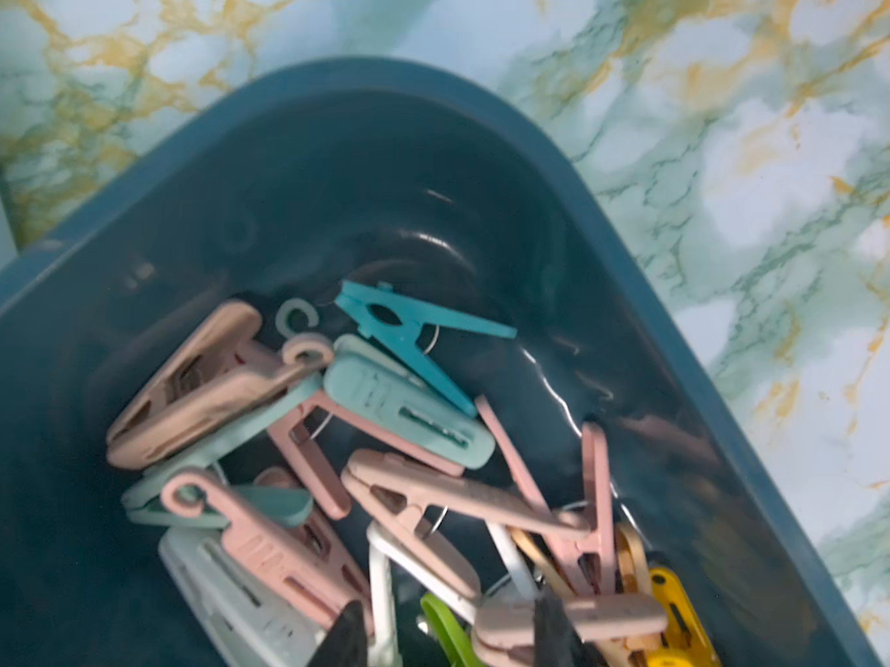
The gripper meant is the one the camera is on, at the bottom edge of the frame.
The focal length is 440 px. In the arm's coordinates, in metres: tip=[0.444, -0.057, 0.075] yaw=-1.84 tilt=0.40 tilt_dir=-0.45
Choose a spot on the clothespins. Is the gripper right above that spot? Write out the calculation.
Clothespins: at (417, 494)
Spot straight below the gripper: (430, 536)
Error right in the image ≈ -0.004 m
Error up in the image ≈ 0.014 m
Image right, in the arm's axes = (cos(yaw), sin(yaw)) = (cos(-1.84), sin(-1.84)) = (-0.266, -0.964)
Image up, in the arm's axes = (-sin(yaw), cos(yaw)) = (0.964, -0.266)
Move = error right × image right + error up × image up = -0.004 × (-0.266, -0.964) + 0.014 × (0.964, -0.266) = (0.015, 0.000) m
Target = tip + move = (0.444, -0.057) + (0.015, 0.000) = (0.459, -0.057) m
Length of the move = √(0.015² + 0.000²) = 0.015 m
Lined up (within 0.02 m)? 0.015 < 0.02, so yes
